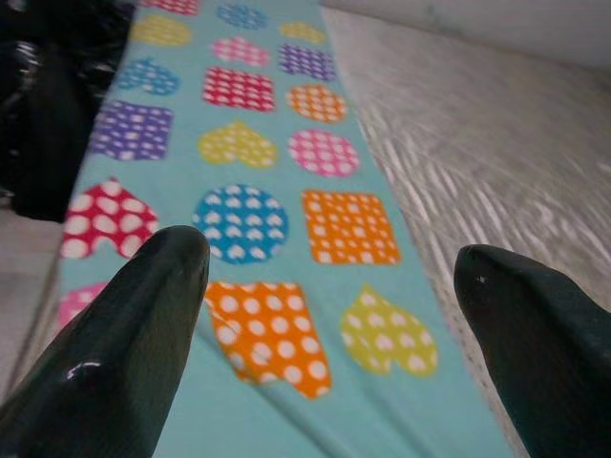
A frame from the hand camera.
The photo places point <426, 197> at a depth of 66.8 centimetres.
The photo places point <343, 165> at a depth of 66.1 centimetres.
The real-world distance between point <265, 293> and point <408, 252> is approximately 22.8 centimetres.
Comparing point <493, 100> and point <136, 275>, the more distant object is point <493, 100>.
